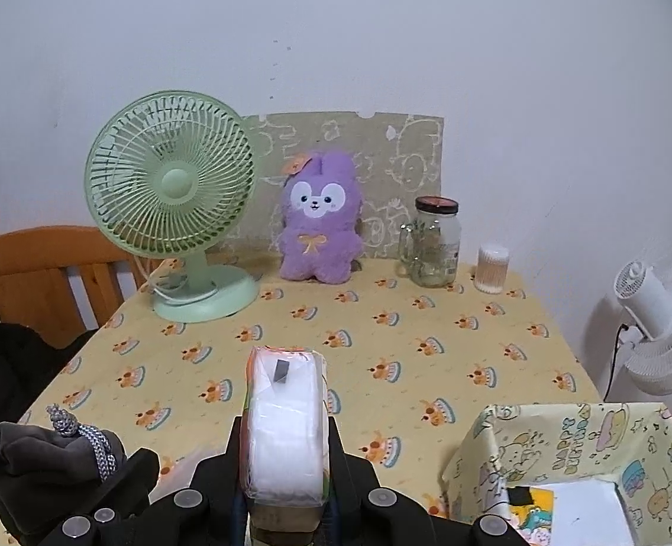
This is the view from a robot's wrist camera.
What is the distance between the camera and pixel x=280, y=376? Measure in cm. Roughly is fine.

10

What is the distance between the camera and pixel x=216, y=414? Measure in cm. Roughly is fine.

33

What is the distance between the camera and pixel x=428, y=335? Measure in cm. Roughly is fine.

46

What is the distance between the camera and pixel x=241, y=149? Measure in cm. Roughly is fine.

42

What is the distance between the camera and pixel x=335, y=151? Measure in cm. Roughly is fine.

62

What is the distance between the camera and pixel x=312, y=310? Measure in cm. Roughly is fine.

52

